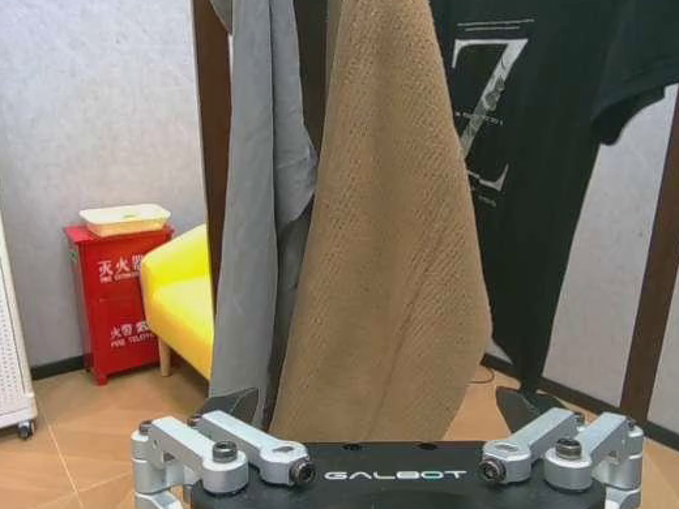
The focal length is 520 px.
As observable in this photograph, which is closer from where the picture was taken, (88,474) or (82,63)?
(88,474)

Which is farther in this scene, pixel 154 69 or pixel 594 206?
pixel 154 69

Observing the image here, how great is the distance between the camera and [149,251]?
6.478 ft

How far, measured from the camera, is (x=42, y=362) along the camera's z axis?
2.005 meters

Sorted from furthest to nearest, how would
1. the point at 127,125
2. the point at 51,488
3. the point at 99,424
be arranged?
the point at 127,125
the point at 99,424
the point at 51,488

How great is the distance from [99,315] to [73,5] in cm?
110.7

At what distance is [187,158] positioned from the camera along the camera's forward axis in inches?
87.25

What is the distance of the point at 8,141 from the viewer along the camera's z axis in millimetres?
1840

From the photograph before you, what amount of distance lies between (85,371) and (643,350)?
6.440ft

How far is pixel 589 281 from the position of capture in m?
1.776

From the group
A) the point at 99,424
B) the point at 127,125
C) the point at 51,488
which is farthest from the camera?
the point at 127,125

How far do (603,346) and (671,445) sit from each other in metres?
0.373

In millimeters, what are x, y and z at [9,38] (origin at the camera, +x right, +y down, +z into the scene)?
(-1109, -726, 1785)

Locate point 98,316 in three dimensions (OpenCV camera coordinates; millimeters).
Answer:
(-888, 230, 1908)

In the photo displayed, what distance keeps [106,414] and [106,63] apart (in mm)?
1289

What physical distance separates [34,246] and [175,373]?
2.317 ft

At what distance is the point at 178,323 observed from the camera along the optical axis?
1757 millimetres

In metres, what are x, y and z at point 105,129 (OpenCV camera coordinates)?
(-0.901, -0.479, 2.022)

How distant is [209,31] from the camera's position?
1.700 feet

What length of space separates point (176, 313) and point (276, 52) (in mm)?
1552

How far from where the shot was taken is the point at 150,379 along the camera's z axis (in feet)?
6.541

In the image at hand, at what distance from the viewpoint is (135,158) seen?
2104mm
